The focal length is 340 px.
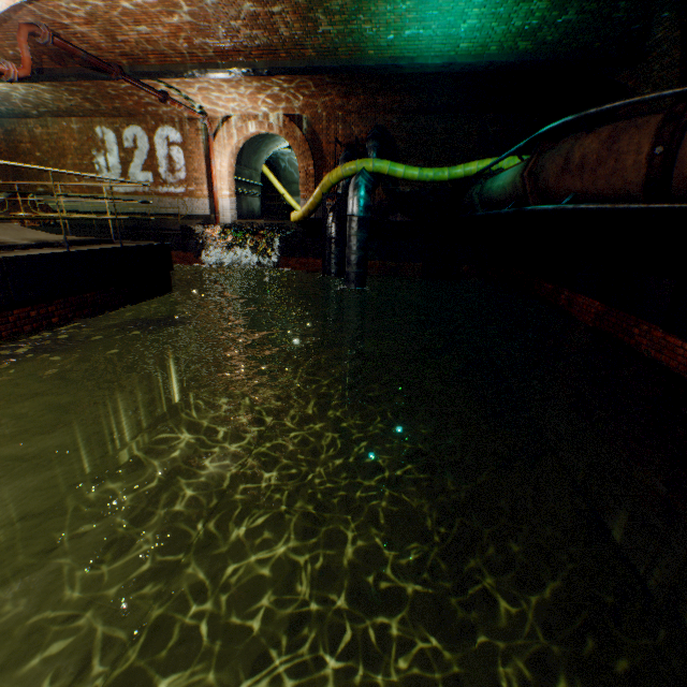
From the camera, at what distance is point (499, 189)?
7.34 m

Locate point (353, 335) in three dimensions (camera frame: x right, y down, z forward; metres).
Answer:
(0.31, -0.25, 10.50)

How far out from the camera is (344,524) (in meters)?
7.04

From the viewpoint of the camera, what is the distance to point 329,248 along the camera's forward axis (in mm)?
11875

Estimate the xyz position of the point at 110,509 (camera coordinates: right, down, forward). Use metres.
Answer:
(-4.49, 3.19, 6.61)

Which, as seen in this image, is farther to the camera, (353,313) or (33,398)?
(353,313)

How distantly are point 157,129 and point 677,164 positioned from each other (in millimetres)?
17231

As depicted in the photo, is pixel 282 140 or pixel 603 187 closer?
pixel 603 187

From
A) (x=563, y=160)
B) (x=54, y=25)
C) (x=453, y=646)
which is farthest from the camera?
(x=54, y=25)

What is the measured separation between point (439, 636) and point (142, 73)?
14.4 m

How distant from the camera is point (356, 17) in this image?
7.25 m

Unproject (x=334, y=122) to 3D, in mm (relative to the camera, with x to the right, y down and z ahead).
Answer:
(-354, -8559, 13328)

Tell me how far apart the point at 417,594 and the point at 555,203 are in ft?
22.1

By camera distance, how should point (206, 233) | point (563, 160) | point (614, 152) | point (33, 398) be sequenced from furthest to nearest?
point (206, 233), point (33, 398), point (563, 160), point (614, 152)

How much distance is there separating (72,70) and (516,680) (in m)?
16.4

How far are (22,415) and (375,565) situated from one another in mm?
6524

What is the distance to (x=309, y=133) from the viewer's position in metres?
13.6

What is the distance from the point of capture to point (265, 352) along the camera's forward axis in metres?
14.1

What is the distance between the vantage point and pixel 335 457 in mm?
9266

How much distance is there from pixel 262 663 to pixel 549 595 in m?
4.51

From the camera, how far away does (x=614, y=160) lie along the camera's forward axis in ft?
13.1

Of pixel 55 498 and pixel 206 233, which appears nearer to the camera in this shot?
pixel 55 498

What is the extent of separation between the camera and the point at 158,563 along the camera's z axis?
6.01m
